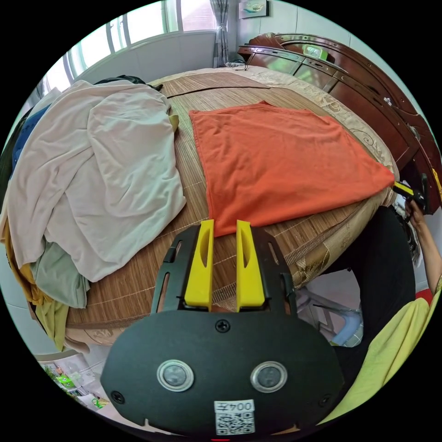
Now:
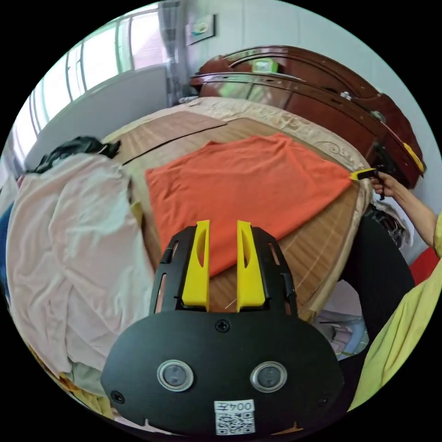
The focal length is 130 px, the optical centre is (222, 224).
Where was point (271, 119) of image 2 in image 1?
[313, 97]
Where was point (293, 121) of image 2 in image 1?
[334, 104]
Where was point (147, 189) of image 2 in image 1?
[185, 114]
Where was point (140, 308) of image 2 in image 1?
[148, 186]
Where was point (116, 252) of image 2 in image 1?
[145, 141]
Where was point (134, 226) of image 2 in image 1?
[168, 128]
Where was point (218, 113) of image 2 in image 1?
[262, 79]
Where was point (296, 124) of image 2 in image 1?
[337, 108]
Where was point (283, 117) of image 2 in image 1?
[326, 98]
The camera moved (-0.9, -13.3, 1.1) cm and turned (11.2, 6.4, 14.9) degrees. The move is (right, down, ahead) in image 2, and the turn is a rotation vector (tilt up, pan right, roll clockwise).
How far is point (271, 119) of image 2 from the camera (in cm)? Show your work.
In image 1: (313, 97)
Lens distortion: too large to triangulate
Depth by eye ≈ 59.9 cm
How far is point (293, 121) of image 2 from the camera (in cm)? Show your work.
In image 1: (334, 104)
Lens distortion: too large to triangulate
Depth by eye ≈ 53.7 cm
